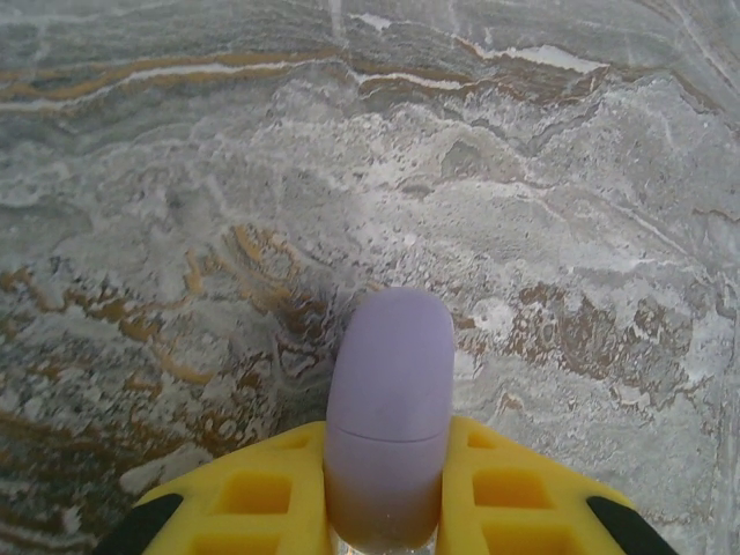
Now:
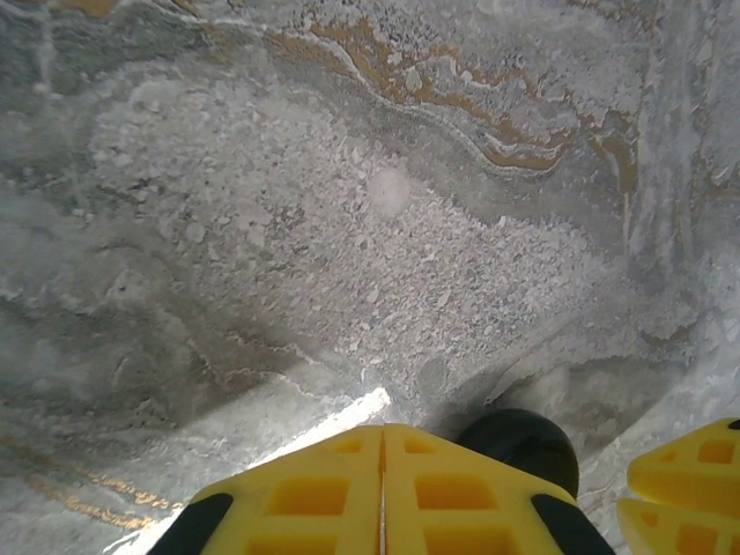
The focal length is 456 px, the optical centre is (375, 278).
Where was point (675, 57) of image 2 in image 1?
[722, 532]
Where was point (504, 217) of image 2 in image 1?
out of view
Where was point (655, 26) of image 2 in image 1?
[709, 516]
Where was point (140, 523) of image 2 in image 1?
out of view
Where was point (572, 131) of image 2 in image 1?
out of view
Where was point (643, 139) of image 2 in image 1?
out of view
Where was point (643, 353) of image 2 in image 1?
out of view
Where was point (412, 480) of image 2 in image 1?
on the gripper
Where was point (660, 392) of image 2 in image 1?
out of view
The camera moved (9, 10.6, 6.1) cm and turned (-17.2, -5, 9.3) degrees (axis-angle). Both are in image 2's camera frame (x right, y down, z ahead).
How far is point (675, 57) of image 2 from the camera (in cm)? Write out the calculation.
Same point in image 1: (722, 532)
Lens distortion: small
With the camera's turn undone = (722, 532) rotated by (17.2, 5, -9.3) degrees = (777, 328)
Shift in y = 328 - 57 = 271 px
Pixels from centre = 328 - 278 = 50 px
Depth = (focal length * move down - pixels from centre * move ahead) / shift = (456 * 10.6 - 50 * 6.1) / 271 = (4833.6 - 305) / 271 = 4528.6 / 271 = 16.7 cm
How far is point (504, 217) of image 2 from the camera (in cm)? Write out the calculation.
Same point in image 1: out of view, so can't triangulate
Estimated depth ≈ 13.6 cm
